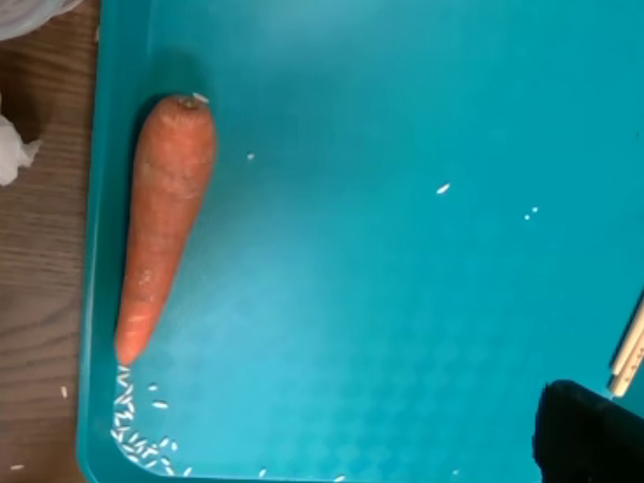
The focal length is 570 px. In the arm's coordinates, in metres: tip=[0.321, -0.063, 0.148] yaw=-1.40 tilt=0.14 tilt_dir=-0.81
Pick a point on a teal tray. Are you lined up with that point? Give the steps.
Teal tray: at (465, 48)
Going straight down, the gripper lands at: (221, 145)
Offset right in the image ≈ 0.099 m
Offset up in the image ≈ 0.039 m
Image right, in the arm's axes = (cos(yaw), sin(yaw)) = (cos(-1.40), sin(-1.40)) = (0.170, -0.985)
Image up, in the arm's axes = (-sin(yaw), cos(yaw)) = (0.985, 0.170)
Move = offset right * image right + offset up * image up = 0.099 * (0.170, -0.985) + 0.039 * (0.985, 0.170) = (0.055, -0.091) m
Goal = tip + move = (0.321, -0.063) + (0.055, -0.091) = (0.376, -0.154) m
Distance to move = sqrt(0.055^2 + (-0.091)^2) = 0.106 m
Lined up (within 0.02 m)? 0.106 >= 0.02, so no
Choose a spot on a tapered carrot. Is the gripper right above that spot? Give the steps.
Tapered carrot: at (178, 146)
Going straight down, the gripper lands at: (221, 145)
Offset right in the image ≈ -0.017 m
Offset up in the image ≈ 0.008 m
Image right, in the arm's axes = (cos(yaw), sin(yaw)) = (cos(-1.40), sin(-1.40)) = (0.170, -0.985)
Image up, in the arm's axes = (-sin(yaw), cos(yaw)) = (0.985, 0.170)
Move = offset right * image right + offset up * image up = -0.017 * (0.170, -0.985) + 0.008 * (0.985, 0.170) = (0.005, 0.018) m
Goal = tip + move = (0.321, -0.063) + (0.005, 0.018) = (0.326, -0.045) m
Distance to move = sqrt(0.005^2 + 0.018^2) = 0.019 m
Lined up (within 0.02 m)? 0.019 < 0.02, so yes
